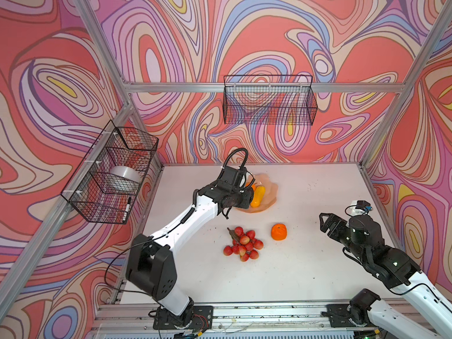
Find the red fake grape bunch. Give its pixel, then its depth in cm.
(244, 244), 86.4 cm
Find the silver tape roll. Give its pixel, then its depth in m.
(122, 175), 0.754 m
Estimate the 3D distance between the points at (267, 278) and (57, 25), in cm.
106.8
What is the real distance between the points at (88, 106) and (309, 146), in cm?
99.7
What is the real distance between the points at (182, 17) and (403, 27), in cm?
80.3
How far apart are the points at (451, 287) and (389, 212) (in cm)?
38.6
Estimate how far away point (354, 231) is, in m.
0.54
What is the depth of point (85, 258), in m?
0.72
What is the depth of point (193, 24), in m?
0.78
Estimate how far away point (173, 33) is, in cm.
79.5
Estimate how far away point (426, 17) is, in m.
0.76
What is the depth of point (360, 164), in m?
1.27
